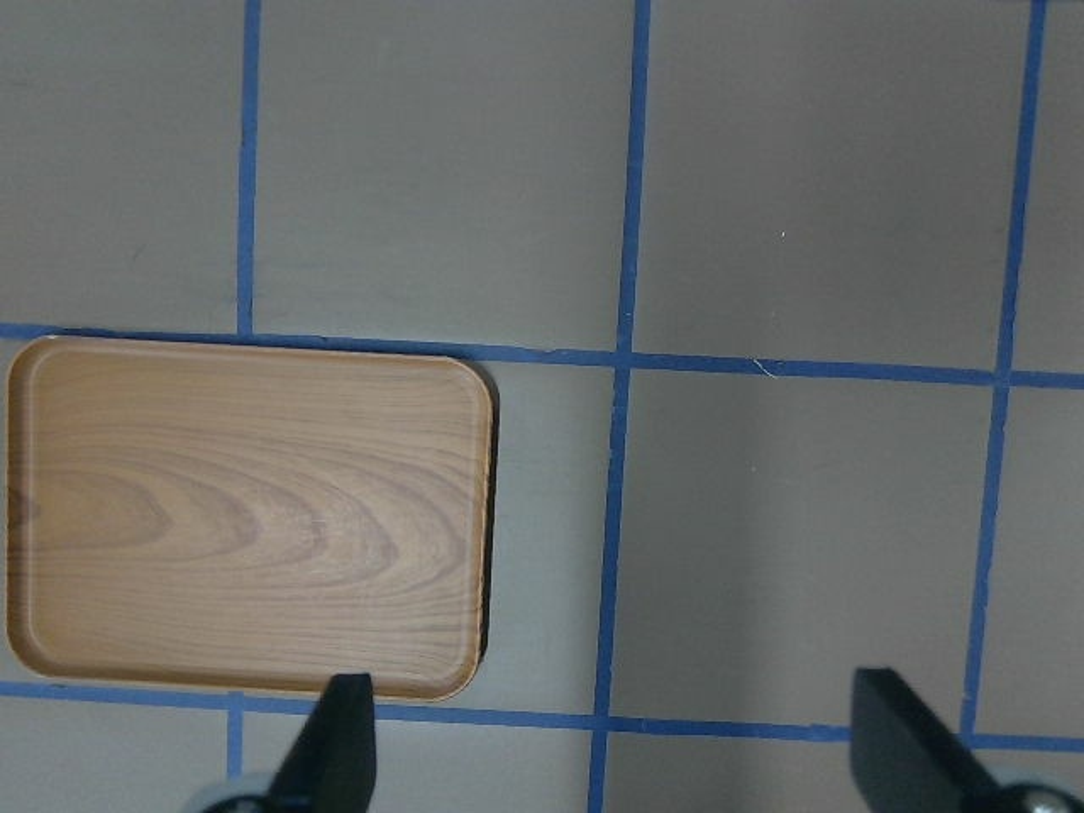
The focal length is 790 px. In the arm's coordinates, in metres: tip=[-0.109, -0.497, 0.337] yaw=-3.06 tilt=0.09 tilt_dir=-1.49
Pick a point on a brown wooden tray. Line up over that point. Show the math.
Brown wooden tray: at (243, 517)
Where the gripper would land: (570, 483)
Offset right in the picture ≈ -0.214 m
Offset up in the picture ≈ -0.019 m
Picture right, in the arm's axes = (cos(yaw), sin(yaw)) = (cos(-3.06), sin(-3.06)) = (-0.997, -0.082)
Picture up, in the arm's axes = (-sin(yaw), cos(yaw)) = (0.082, -0.997)
Move = offset right · picture right + offset up · picture up = -0.214 · (-0.997, -0.082) + (-0.019) · (0.082, -0.997) = (0.212, 0.036) m
Target = tip + move = (-0.109, -0.497) + (0.212, 0.036) = (0.103, -0.461) m
Length of the move = √(0.212² + 0.036²) = 0.215 m
Lined up to begin with (within 0.02 m)? 0.215 ≥ 0.02, so no
